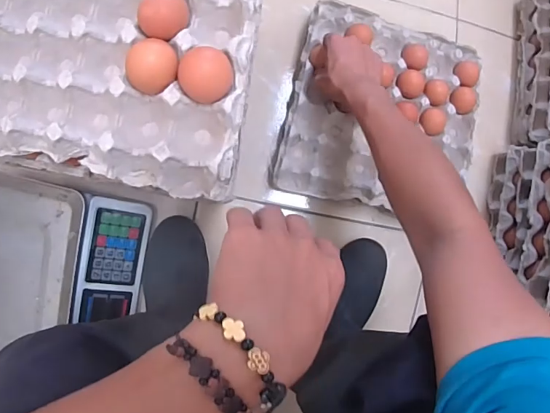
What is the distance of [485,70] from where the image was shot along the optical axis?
749 mm

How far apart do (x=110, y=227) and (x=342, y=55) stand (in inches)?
16.21

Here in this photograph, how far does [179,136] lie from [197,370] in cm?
22.9

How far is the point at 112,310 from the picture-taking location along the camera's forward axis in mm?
658

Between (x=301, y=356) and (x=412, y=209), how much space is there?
0.703ft

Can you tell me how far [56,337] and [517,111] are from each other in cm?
78.7

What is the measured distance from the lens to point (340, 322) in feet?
2.047

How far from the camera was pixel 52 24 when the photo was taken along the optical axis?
34.2 centimetres

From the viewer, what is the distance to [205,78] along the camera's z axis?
335 mm

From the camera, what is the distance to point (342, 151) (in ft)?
2.143

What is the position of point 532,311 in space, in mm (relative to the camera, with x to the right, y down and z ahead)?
(175, 76, 263)

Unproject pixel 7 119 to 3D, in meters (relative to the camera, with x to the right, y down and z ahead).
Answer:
(-0.225, -0.068, 0.324)

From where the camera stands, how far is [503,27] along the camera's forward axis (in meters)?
0.756

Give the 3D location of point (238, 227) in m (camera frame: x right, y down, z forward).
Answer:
(-0.022, 0.013, 0.270)

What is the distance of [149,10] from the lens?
1.044ft

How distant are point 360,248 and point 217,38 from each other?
0.435 meters

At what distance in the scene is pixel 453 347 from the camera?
26.9cm
